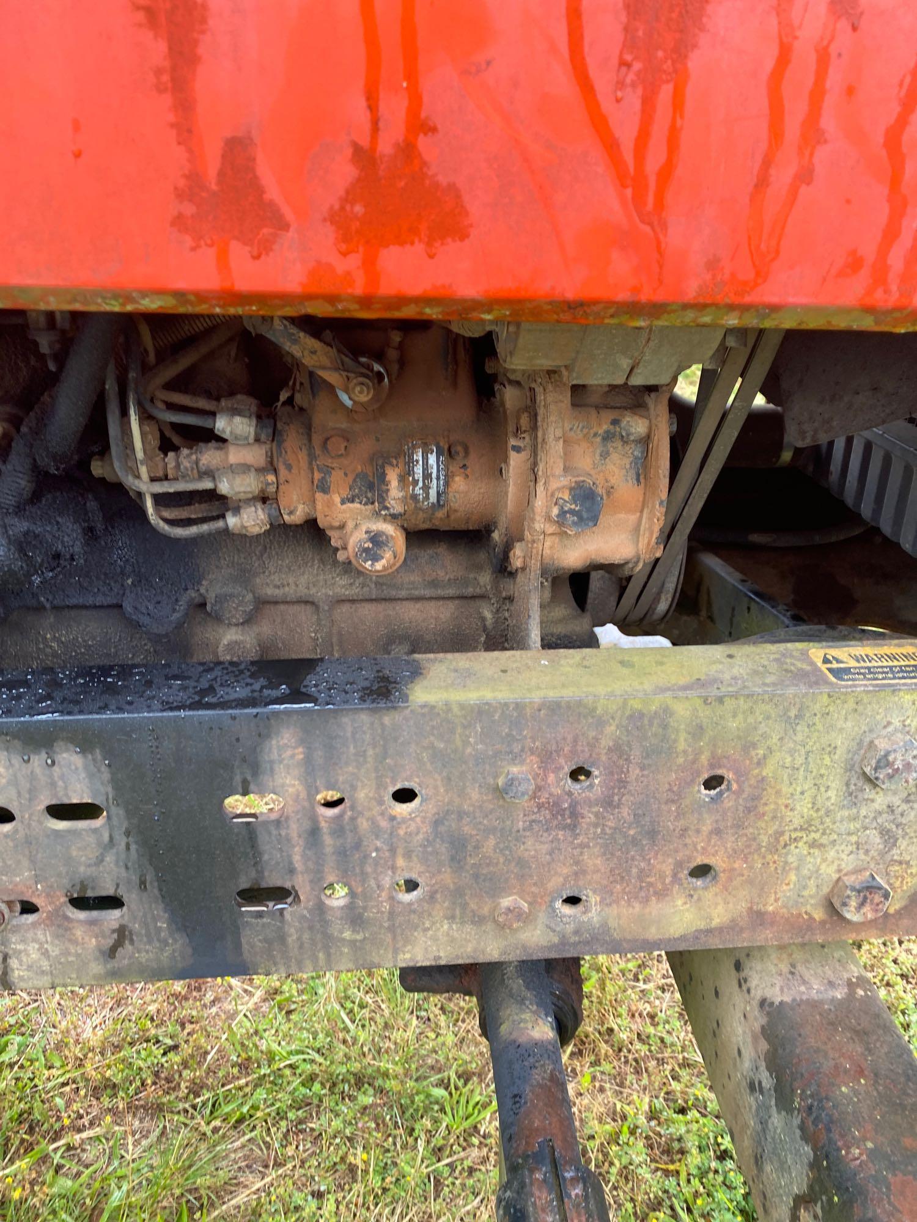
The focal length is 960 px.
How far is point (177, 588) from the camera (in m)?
0.910
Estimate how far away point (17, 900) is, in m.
0.693
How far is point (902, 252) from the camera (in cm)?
52.0
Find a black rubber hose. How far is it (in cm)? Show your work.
Location: (77, 391)
Opposite edges: (46, 470), (106, 314)
Size in the image = √((106 - 46)² + (470 - 314)²) = 167 px
Physical size ≈ 13.0 cm
Depth = focal length × physical size / size in the image = 960 × 13.0 / 167 = 74.7 cm
